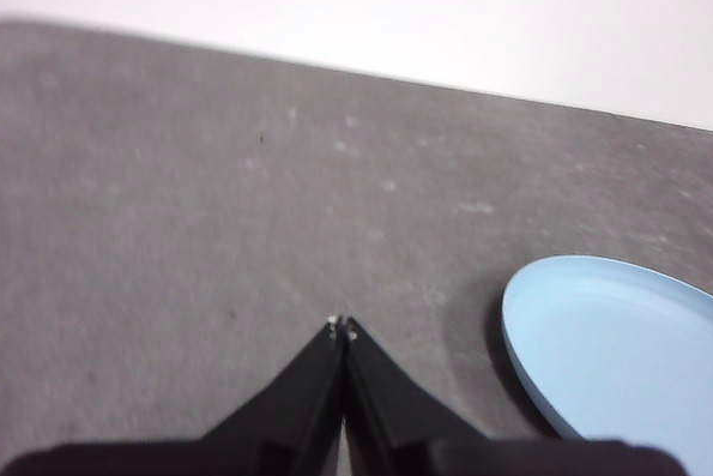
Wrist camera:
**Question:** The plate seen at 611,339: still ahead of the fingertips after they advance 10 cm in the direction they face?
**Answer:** Yes

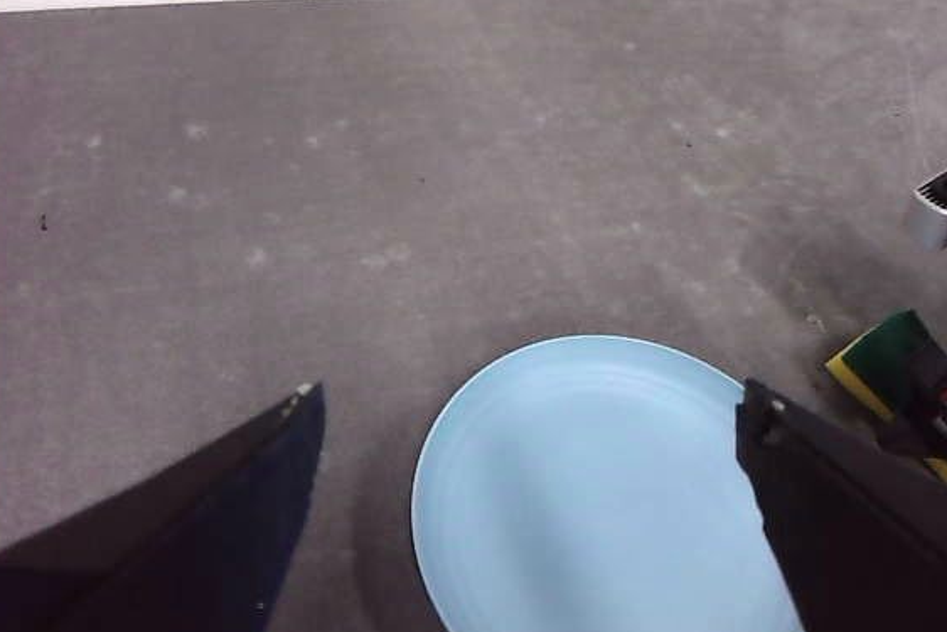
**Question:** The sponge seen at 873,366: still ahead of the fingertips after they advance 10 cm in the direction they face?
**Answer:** Yes

